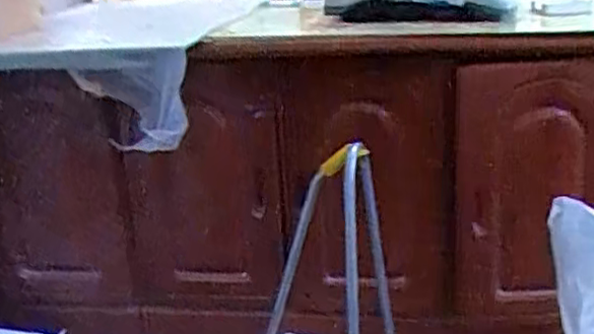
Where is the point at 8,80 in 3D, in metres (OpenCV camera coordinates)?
(-0.483, -0.145, 1.164)

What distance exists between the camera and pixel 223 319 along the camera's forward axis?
142.2cm

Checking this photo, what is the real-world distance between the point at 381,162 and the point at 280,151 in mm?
223

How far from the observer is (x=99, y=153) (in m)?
1.189

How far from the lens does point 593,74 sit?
3.777ft

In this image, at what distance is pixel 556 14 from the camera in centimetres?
126.6

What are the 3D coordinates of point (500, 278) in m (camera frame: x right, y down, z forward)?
(0.390, 0.215, 1.317)

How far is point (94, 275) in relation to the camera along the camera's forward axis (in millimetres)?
1365

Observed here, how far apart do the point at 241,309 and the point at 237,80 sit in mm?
492

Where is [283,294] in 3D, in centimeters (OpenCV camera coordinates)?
(-2.6, 25.5, 137.3)

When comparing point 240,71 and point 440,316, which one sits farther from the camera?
point 440,316

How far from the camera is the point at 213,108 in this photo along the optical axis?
1245 millimetres

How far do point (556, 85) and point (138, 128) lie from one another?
2.341 feet

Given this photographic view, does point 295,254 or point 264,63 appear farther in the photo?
point 295,254

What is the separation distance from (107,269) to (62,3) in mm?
532

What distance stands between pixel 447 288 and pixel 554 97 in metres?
0.430

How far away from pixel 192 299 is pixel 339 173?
1.621 ft

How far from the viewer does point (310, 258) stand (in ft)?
4.409

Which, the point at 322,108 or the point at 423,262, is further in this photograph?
the point at 423,262

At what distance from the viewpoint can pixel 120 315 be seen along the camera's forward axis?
57.25 inches

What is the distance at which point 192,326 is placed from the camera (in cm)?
143.9
